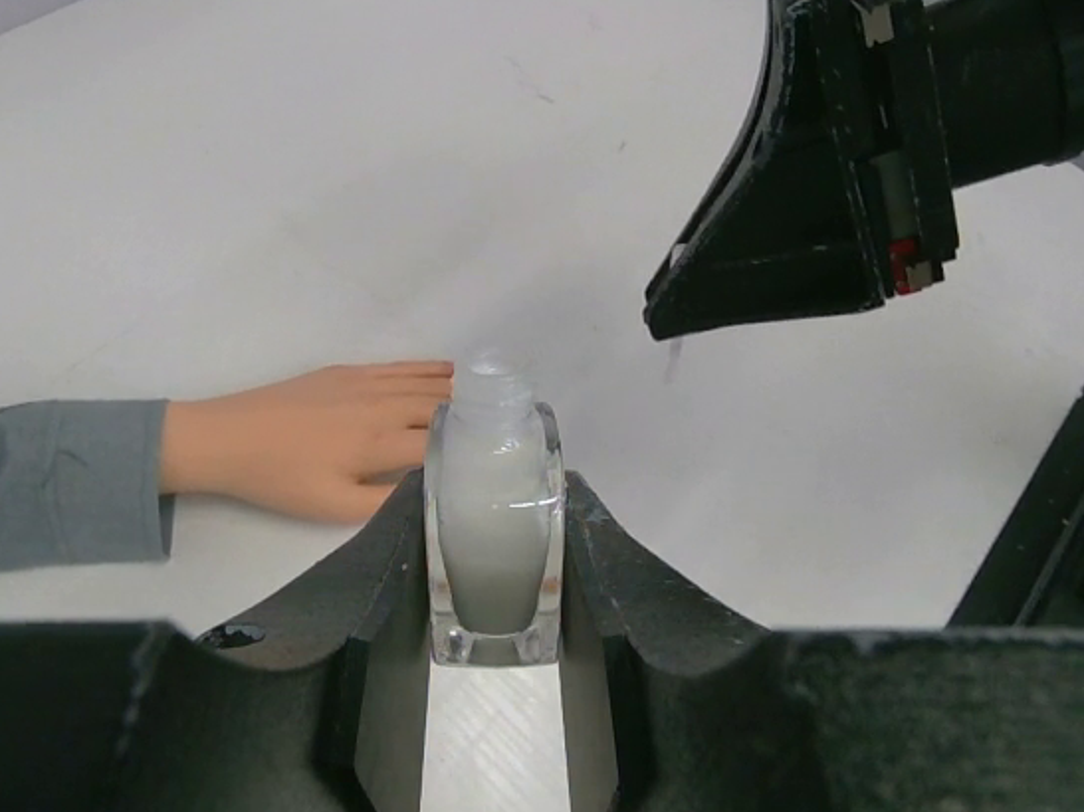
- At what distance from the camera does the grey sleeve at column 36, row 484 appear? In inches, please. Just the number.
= 13.5
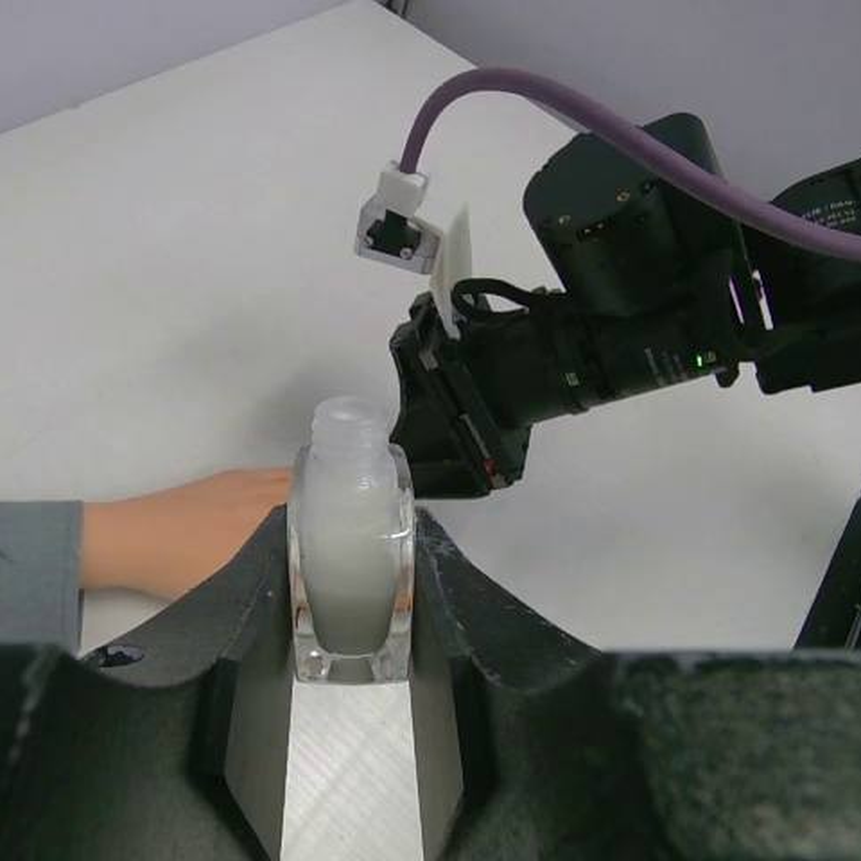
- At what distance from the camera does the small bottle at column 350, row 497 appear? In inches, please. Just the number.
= 4.6
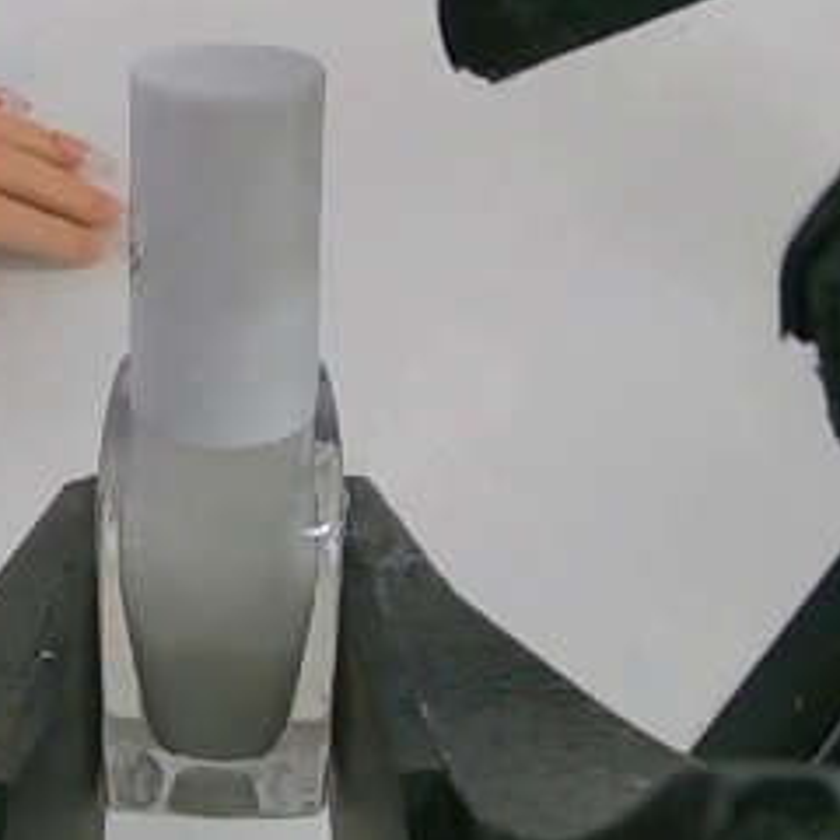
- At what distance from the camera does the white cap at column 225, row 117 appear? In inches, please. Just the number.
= 3.7
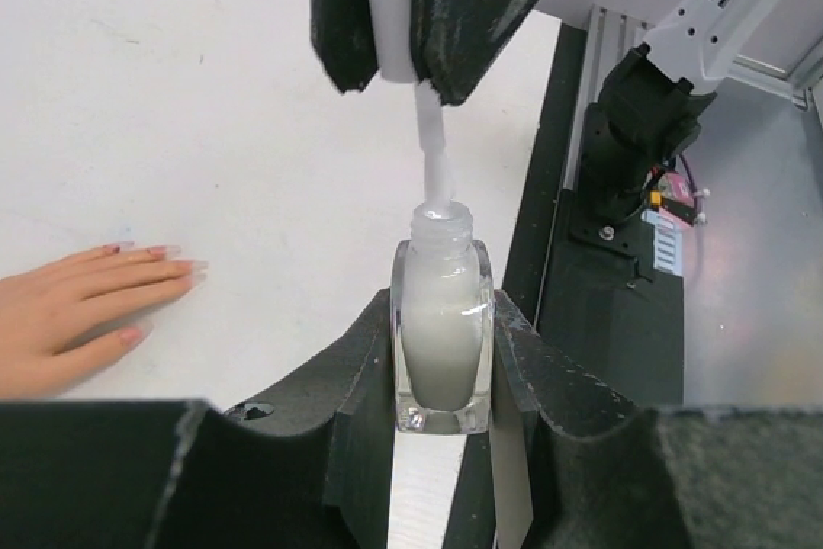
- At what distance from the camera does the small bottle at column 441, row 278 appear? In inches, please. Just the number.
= 4.6
